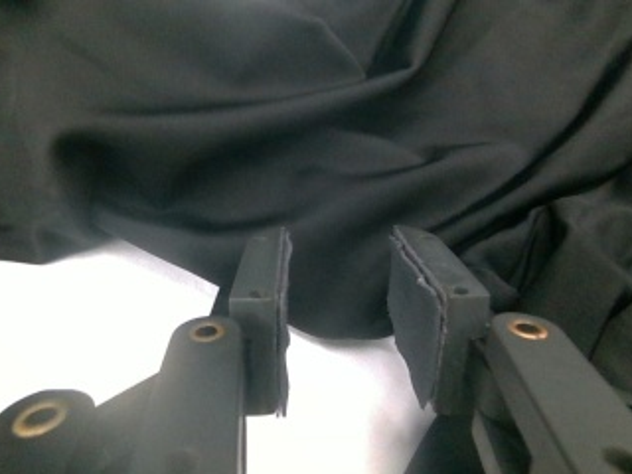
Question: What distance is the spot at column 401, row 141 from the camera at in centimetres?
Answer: 14.9 cm

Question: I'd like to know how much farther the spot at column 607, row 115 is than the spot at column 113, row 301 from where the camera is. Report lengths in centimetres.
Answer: 3.2 cm

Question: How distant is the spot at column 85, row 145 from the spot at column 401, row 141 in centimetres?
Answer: 10.5 cm

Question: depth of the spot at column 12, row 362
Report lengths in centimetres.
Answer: 12.1 cm

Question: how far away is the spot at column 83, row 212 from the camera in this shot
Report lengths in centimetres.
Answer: 13.2 cm

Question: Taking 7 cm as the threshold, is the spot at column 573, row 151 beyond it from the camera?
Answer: yes

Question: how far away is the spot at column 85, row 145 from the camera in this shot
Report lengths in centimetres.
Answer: 13.6 cm

